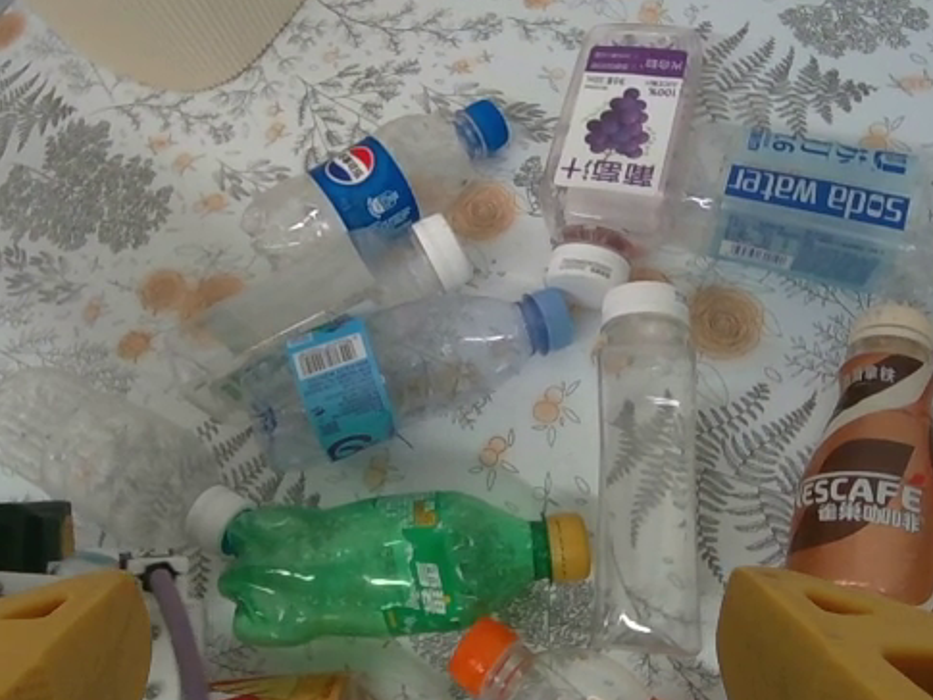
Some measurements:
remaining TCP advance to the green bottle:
17.3 centimetres
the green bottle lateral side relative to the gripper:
left
